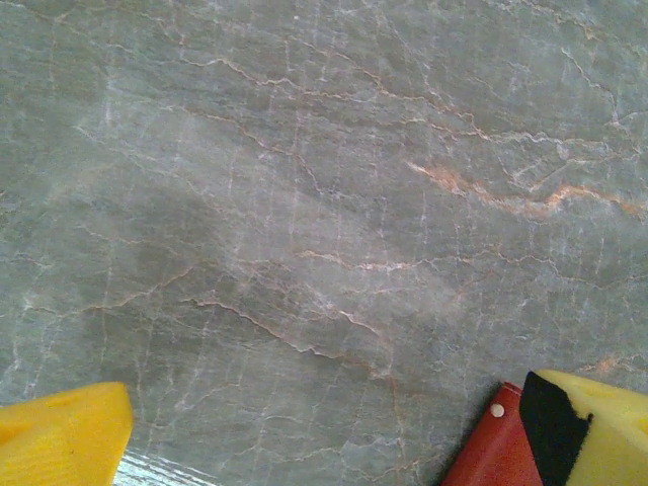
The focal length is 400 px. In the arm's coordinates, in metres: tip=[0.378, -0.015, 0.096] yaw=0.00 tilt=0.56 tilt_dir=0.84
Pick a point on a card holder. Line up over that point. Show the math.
Card holder: pixel (491, 456)
Going straight down, the gripper lands at: (251, 317)
Error right in the image ≈ 0.119 m
Error up in the image ≈ -0.082 m
Image right, in the arm's axes = (cos(yaw), sin(yaw)) = (cos(0.00), sin(0.00)) = (1.000, 0.000)
Image up, in the arm's axes = (-sin(yaw), cos(yaw)) = (0.000, 1.000)
Move = error right × image right + error up × image up = 0.119 × (1.000, 0.000) + (-0.082) × (0.000, 1.000) = (0.119, -0.082) m
Goal = tip + move = (0.378, -0.015) + (0.119, -0.082) = (0.497, -0.097) m
Length of the move = √(0.119² + (-0.082)²) = 0.145 m
Lined up already (within 0.02 m)? 0.145 ≥ 0.02, so no
